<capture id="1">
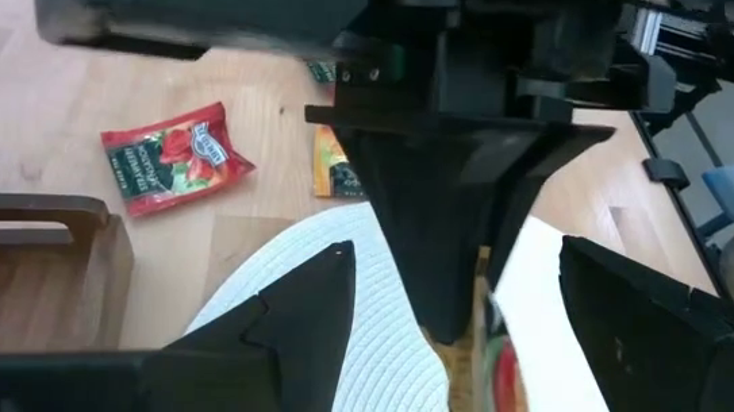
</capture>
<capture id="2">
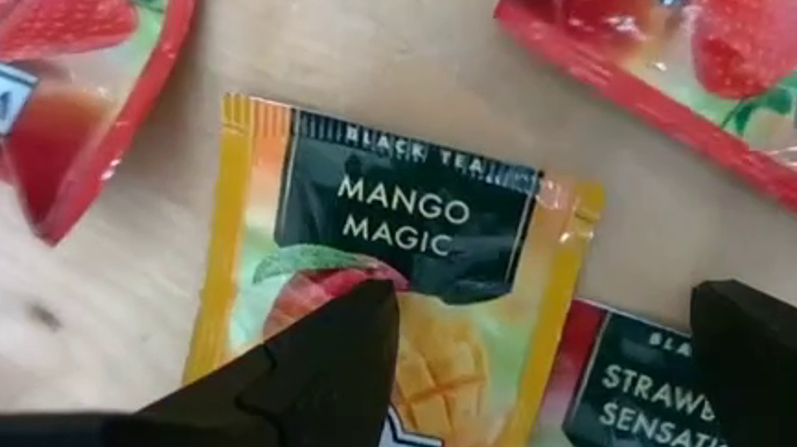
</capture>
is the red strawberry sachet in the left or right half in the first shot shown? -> left
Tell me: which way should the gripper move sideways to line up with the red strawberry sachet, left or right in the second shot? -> right
